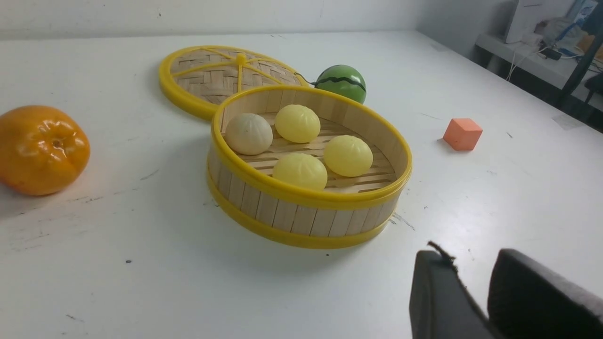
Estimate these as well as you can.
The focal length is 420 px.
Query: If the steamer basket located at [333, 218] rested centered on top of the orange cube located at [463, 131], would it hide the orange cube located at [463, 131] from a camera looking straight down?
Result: yes
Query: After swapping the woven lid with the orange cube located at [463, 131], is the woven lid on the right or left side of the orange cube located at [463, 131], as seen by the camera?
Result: right
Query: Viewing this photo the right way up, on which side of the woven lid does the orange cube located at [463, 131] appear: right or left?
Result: right
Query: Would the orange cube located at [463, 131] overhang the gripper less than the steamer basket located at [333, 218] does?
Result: yes
